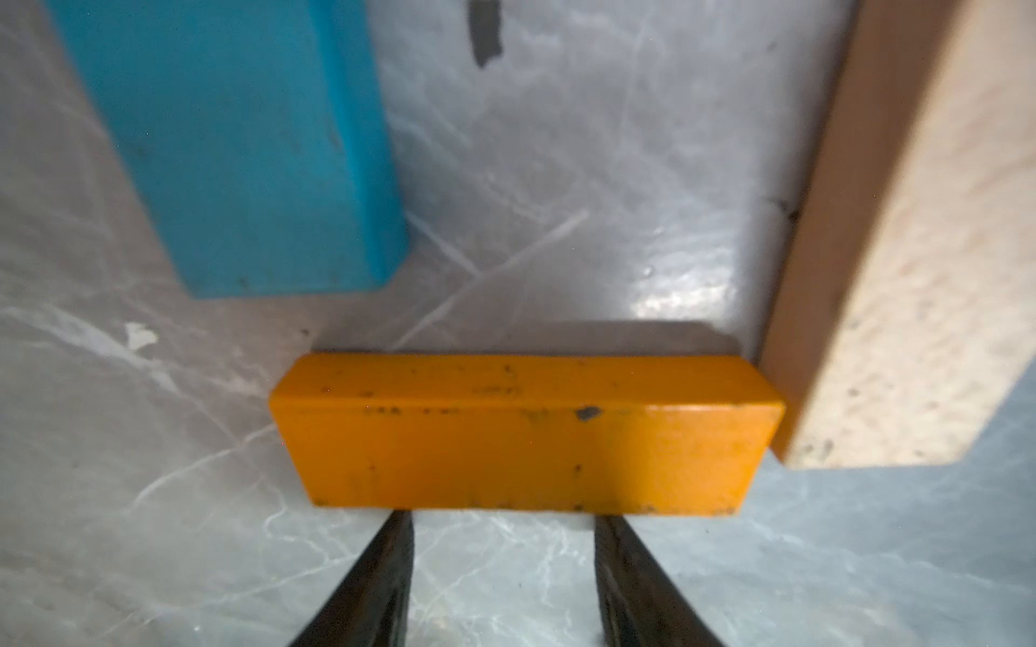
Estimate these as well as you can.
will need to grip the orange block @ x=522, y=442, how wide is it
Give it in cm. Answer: I'd estimate 3.0 cm.
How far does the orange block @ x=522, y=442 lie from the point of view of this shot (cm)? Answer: The orange block @ x=522, y=442 sits about 6.4 cm away.
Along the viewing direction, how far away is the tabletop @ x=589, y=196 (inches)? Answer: It's 2.3 in away.
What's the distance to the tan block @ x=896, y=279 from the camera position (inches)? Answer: That's 1.9 in.
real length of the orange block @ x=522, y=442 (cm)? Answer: It measures roughly 8.6 cm.
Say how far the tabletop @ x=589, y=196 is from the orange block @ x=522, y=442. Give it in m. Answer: It comes to 0.041 m.
